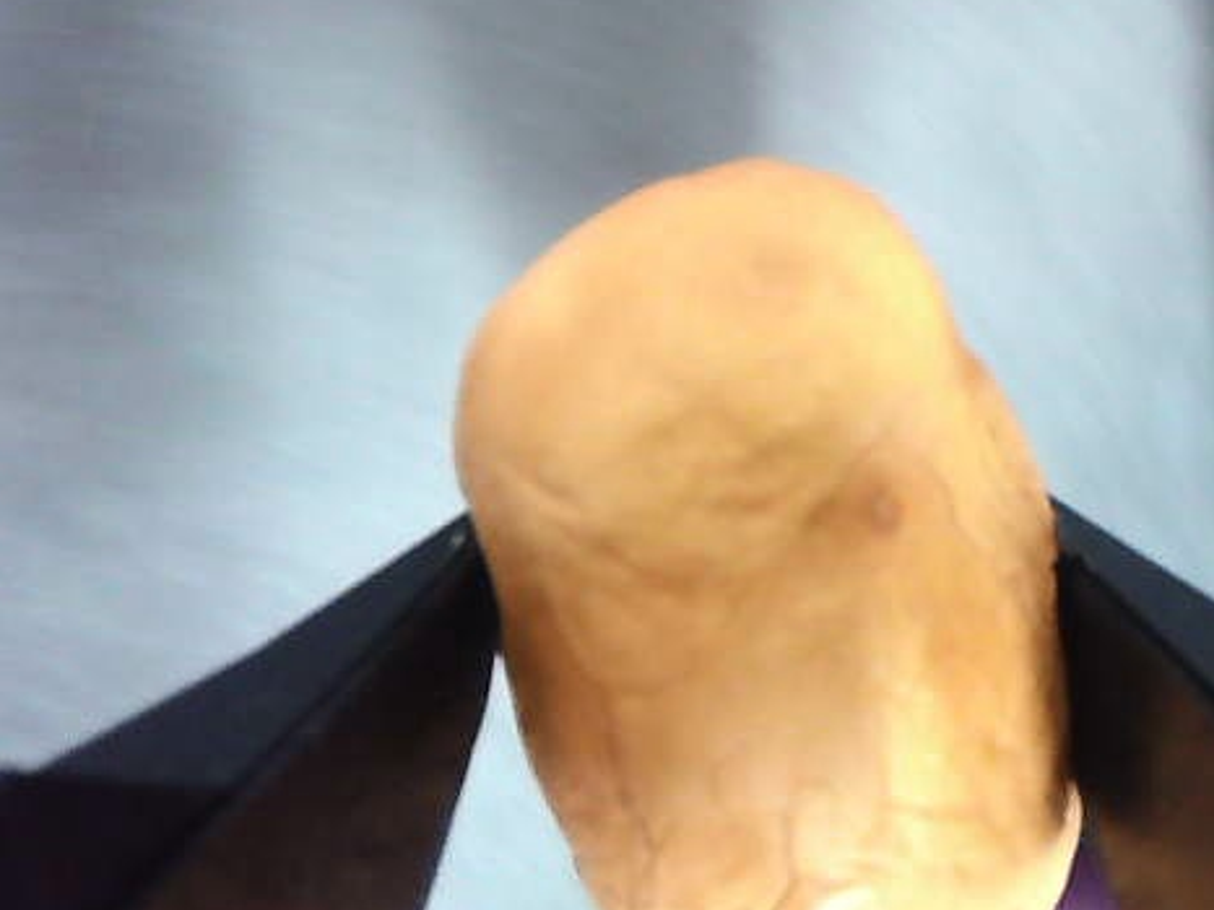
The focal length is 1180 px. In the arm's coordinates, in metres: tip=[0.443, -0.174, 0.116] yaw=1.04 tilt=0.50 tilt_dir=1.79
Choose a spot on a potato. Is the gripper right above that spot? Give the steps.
Potato: at (775, 557)
Going straight down, the gripper lands at: (764, 536)
Error right in the picture ≈ -0.013 m
Error up in the picture ≈ 0.006 m
Picture right, in the arm's axes = (cos(yaw), sin(yaw)) = (cos(1.04), sin(1.04)) = (0.506, 0.862)
Picture up, in the arm's axes = (-sin(yaw), cos(yaw)) = (-0.862, 0.506)
Move = error right × picture right + error up × picture up = -0.013 × (0.506, 0.862) + 0.006 × (-0.862, 0.506) = (-0.012, -0.008) m
Goal = tip + move = (0.443, -0.174) + (-0.012, -0.008) = (0.431, -0.182) m
Distance to move = √((-0.012)² + (-0.008)²) = 0.014 m
Lined up (within 0.02 m)? 0.014 < 0.02, so yes
